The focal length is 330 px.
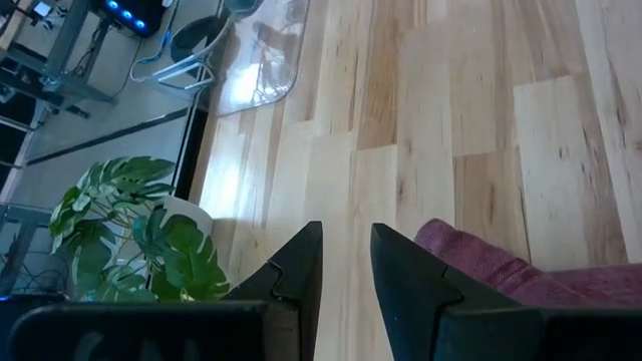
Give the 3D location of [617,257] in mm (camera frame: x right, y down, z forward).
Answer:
(163, 41, 178)

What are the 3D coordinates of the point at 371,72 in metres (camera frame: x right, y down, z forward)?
(0.047, -0.110, 0.319)

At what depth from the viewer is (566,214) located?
19.7cm

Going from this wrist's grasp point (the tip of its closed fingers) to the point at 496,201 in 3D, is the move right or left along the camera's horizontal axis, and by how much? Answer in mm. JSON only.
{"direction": "right", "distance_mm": 108}

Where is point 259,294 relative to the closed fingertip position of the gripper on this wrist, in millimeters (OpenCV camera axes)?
(-22, 2, -49)

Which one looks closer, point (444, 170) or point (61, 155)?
point (444, 170)

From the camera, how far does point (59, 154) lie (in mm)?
3182

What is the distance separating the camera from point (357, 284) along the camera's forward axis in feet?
0.845

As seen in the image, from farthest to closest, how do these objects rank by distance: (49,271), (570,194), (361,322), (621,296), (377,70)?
1. (49,271)
2. (377,70)
3. (361,322)
4. (570,194)
5. (621,296)

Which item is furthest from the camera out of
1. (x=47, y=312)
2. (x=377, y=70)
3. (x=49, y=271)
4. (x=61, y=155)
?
(x=61, y=155)

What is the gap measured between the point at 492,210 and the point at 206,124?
0.385 meters

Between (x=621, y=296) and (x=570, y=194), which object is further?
(x=570, y=194)

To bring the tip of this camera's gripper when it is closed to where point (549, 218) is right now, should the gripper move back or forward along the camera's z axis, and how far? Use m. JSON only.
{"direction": "forward", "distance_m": 0.091}

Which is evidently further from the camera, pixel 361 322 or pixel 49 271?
pixel 49 271

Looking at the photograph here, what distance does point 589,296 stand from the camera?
175 mm

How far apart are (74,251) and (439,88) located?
0.346 m

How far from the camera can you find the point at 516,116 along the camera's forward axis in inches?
9.09

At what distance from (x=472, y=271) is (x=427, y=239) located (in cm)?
3.1

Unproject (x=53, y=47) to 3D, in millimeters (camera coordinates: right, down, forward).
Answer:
(-2124, -1074, 2529)

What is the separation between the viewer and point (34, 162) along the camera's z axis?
3516 mm

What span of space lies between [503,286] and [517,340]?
0.126m

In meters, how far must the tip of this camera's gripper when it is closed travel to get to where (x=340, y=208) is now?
0.181

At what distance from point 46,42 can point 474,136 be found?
3.479m

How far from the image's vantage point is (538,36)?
0.787ft

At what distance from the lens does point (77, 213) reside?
0.283 metres

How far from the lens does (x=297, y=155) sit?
340 mm

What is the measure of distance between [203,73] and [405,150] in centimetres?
35.2
